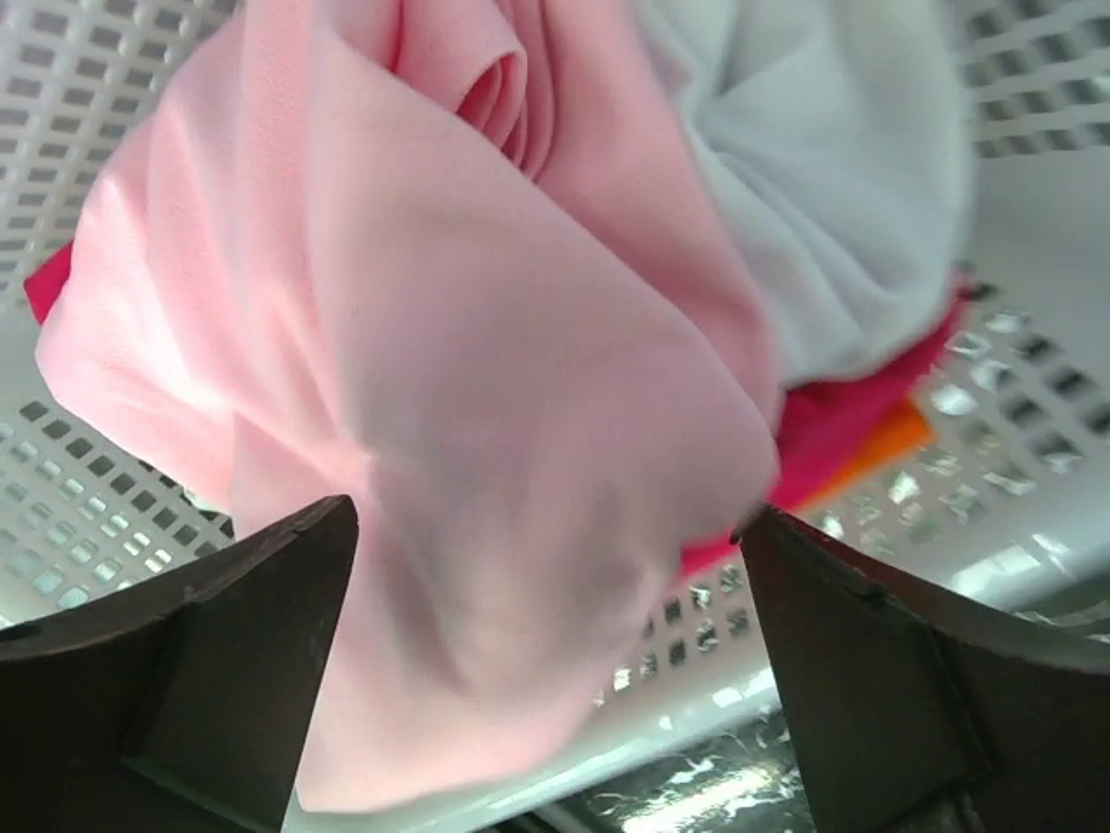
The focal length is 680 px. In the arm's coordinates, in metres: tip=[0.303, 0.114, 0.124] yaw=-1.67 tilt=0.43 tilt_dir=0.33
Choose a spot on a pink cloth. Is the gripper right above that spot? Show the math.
Pink cloth: pixel (406, 261)
Spot straight below the gripper: (548, 510)
Gap right in the image ≈ -0.027 m
Gap up in the image ≈ 0.054 m
Image right, in the arm's axes = (cos(yaw), sin(yaw)) = (cos(-1.67), sin(-1.67)) = (-0.099, -0.995)
Image up, in the arm's axes = (-sin(yaw), cos(yaw)) = (0.995, -0.099)
Move = gap right * image right + gap up * image up = -0.027 * (-0.099, -0.995) + 0.054 * (0.995, -0.099) = (0.056, 0.022) m
Target = tip + move = (0.303, 0.114) + (0.056, 0.022) = (0.359, 0.136) m
Length of the move = sqrt(0.056^2 + 0.022^2) = 0.060 m
Lined up (within 0.02 m)? 0.060 >= 0.02, so no
